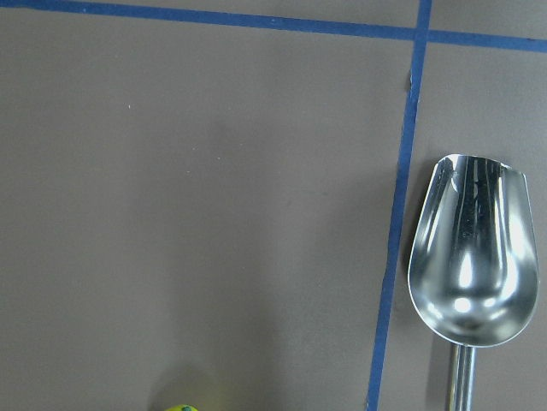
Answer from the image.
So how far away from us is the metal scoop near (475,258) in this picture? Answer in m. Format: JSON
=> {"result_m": 0.322}
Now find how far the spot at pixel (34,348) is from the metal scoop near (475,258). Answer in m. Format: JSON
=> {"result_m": 0.400}
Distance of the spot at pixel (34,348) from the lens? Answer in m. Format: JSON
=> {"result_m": 0.367}
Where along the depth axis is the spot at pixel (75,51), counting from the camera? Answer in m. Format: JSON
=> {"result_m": 0.343}
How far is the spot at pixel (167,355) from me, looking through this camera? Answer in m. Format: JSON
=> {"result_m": 0.359}
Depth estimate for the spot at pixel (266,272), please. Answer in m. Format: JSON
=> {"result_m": 0.347}
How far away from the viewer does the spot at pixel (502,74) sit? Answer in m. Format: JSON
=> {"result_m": 0.322}
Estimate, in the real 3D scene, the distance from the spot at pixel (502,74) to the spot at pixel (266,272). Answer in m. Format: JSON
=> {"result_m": 0.256}
